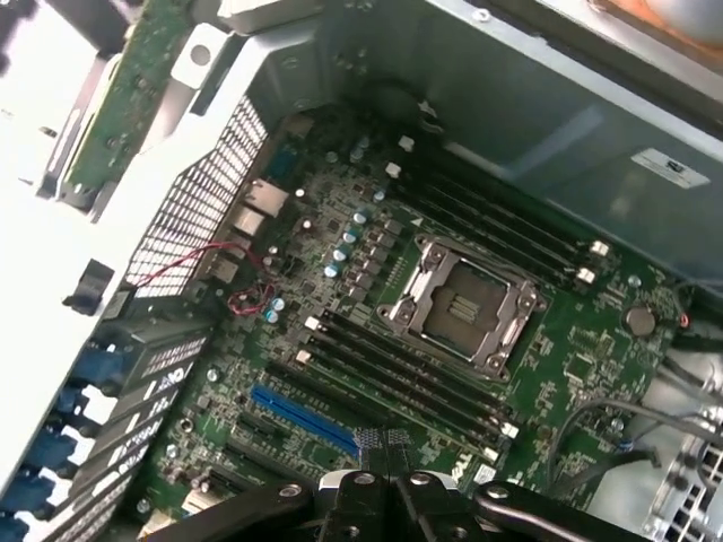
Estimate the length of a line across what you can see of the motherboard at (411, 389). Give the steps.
Physical size ≈ 26.7 cm
Edges: (198, 281), (546, 458)
Size in the image = sqrt((546 - 198)^2 + (458 - 281)^2) = 390 px
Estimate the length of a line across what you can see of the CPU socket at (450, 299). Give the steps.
Physical size ≈ 8.5 cm
Edges: (409, 279), (519, 333)
Size in the image = sqrt((519 - 409)^2 + (333 - 279)^2) = 123 px
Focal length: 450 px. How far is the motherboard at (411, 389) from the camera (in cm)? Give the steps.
Depth = focal length * physical size / size in the image = 450 * 26.7 / 390 = 30.8 cm
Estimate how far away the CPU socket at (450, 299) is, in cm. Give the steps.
Depth = focal length * physical size / size in the image = 450 * 8.5 / 123 = 31.1 cm
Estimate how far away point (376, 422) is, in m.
0.30
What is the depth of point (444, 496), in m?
0.10
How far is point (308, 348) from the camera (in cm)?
30.7
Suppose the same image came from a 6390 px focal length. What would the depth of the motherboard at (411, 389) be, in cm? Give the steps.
Depth = focal length * physical size / size in the image = 6390 * 26.7 / 390 = 437.5 cm
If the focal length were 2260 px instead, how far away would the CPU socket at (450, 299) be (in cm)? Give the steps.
Depth = focal length * physical size / size in the image = 2260 * 8.5 / 123 = 156.2 cm
